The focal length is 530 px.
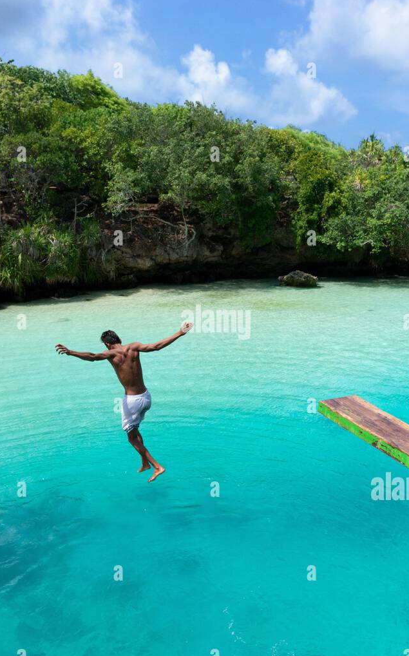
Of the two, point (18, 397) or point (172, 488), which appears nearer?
point (172, 488)

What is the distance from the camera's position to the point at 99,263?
72.8 ft

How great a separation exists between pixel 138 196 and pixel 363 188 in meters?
10.9

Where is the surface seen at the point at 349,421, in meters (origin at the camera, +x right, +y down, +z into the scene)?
(2.15, 1.38, 7.79)

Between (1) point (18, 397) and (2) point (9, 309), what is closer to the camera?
(1) point (18, 397)

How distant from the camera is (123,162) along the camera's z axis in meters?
22.4

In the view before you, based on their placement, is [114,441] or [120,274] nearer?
[114,441]

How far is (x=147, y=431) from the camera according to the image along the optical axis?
8631 mm

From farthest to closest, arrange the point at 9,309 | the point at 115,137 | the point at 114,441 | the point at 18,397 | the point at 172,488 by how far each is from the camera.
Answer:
the point at 115,137, the point at 9,309, the point at 18,397, the point at 114,441, the point at 172,488

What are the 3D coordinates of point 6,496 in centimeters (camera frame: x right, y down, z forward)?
(-256, 218, 682)

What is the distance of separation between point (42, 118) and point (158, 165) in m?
5.41

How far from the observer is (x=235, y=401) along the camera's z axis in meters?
9.69

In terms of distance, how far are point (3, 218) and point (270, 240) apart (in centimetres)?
1148

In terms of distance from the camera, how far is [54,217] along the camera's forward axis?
22084 millimetres

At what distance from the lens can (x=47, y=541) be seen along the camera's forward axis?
584 centimetres

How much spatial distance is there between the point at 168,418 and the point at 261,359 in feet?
12.8

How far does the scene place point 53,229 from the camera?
69.9 feet

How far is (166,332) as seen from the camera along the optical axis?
49.3ft

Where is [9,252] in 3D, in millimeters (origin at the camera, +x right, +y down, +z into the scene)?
(-7250, -2774, 20055)

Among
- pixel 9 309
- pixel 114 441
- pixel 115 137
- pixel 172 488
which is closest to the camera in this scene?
pixel 172 488

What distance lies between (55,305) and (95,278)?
319 centimetres

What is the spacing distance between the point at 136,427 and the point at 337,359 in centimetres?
663

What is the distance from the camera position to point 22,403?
988 centimetres
